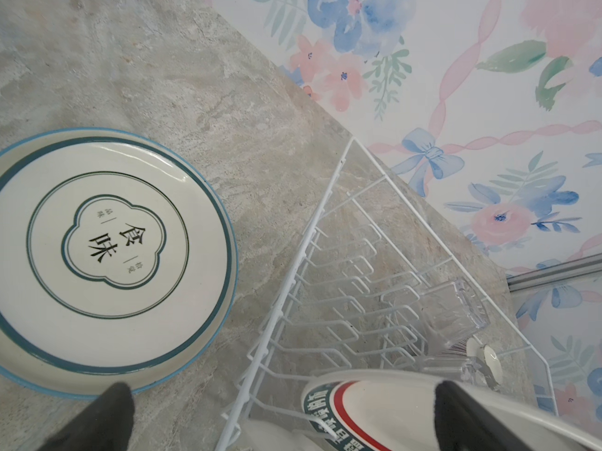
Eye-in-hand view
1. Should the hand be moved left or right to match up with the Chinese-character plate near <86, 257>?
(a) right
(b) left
(b)
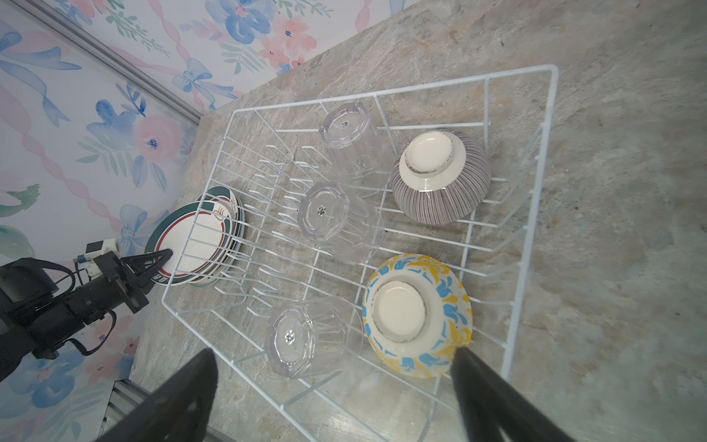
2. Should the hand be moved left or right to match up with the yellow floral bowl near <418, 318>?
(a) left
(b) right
(b)
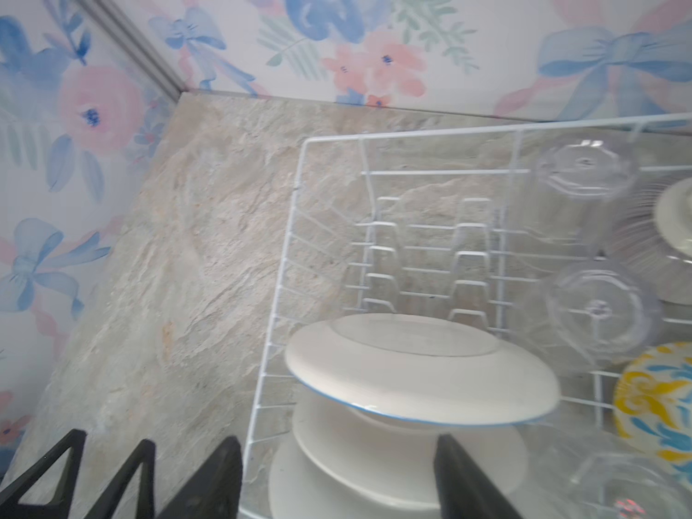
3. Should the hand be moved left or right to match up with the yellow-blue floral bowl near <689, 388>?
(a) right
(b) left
(a)
